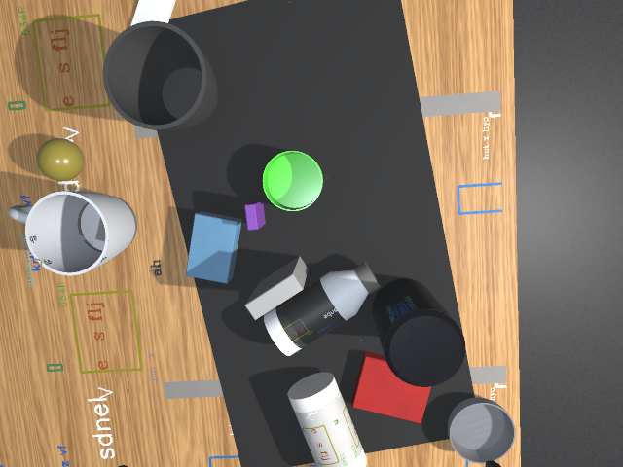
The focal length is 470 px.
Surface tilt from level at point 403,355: 0 degrees
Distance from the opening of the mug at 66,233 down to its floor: 7.7 cm
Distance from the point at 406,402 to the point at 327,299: 14.9 cm
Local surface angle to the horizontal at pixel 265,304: 0 degrees
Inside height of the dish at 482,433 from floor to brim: 1.8 cm
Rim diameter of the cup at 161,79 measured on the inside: 7.9 cm
